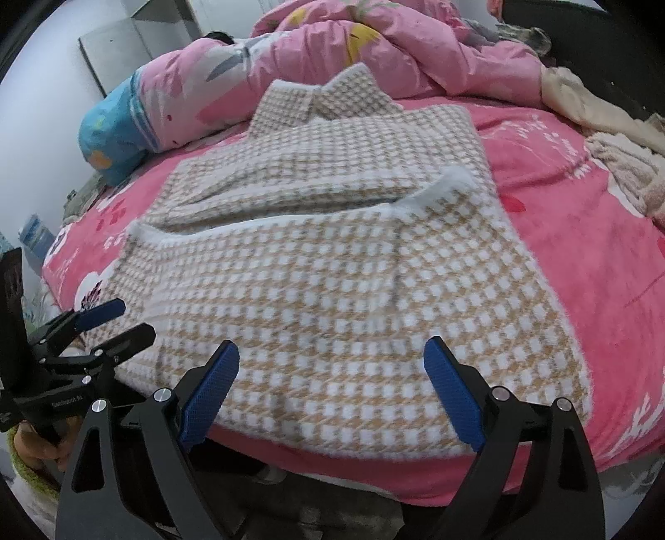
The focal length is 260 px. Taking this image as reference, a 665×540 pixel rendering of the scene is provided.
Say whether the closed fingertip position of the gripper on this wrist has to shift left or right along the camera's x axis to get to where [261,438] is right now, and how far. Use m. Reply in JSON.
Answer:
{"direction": "left", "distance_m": 0.045}

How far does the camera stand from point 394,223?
0.605ft

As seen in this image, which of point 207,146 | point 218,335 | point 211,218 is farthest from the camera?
point 207,146

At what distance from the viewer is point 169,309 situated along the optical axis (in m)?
0.19

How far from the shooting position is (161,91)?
1.347 feet

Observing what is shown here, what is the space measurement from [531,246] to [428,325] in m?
0.12

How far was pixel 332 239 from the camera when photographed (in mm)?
188

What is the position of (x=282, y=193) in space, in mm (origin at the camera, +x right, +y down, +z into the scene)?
(-40, -69, 209)

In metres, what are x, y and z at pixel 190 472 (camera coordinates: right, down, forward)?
(-0.034, 0.048, 0.041)

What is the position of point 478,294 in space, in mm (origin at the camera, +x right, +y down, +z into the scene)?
(90, 12, 138)

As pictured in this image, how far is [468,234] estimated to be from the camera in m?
0.17

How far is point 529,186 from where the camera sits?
0.656 feet

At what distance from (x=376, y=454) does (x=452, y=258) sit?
0.431 ft

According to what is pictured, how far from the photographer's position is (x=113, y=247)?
1.124 ft

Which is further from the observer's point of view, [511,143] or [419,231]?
[511,143]

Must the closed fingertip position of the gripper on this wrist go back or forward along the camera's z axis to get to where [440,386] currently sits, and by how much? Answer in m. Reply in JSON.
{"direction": "back", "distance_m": 0.038}

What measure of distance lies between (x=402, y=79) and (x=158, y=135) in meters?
0.65

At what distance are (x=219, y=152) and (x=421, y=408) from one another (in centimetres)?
39.9

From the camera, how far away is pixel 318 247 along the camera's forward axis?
0.615 feet

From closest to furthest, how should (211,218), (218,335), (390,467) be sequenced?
(390,467) → (218,335) → (211,218)

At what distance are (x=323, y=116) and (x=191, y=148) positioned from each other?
1.436 feet

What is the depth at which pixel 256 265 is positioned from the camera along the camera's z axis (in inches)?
7.30

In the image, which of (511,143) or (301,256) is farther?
(511,143)

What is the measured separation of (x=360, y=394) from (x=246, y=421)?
0.07 metres

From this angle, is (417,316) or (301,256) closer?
(417,316)

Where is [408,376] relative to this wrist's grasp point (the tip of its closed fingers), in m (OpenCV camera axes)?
(0.043, 0.021, 0.002)

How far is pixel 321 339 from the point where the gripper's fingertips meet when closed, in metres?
0.03
